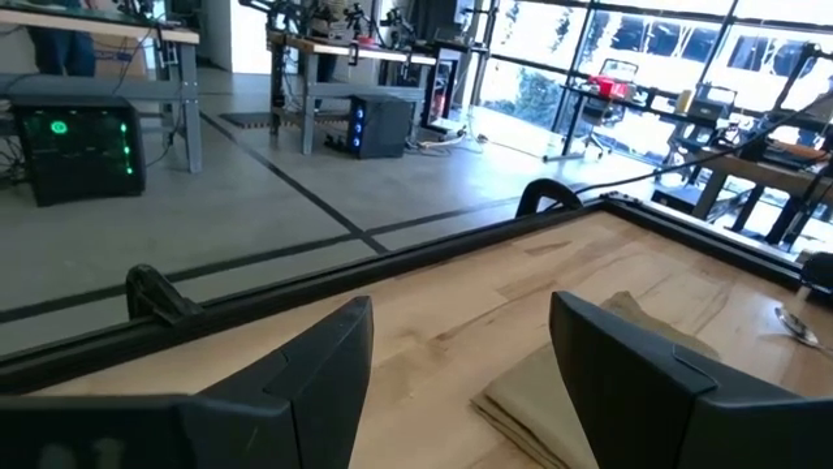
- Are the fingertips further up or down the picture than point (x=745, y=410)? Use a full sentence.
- The fingertips are further up in the picture.
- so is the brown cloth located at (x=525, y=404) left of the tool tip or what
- no
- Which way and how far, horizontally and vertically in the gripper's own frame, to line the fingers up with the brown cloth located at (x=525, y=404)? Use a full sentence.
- Move the gripper 6.4 centimetres right and 15.8 centimetres down.
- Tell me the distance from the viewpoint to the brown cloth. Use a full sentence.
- The depth of the brown cloth is 30.0 centimetres.
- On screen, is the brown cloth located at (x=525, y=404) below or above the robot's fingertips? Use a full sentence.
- In the photo, the brown cloth located at (x=525, y=404) is below the robot's fingertips.
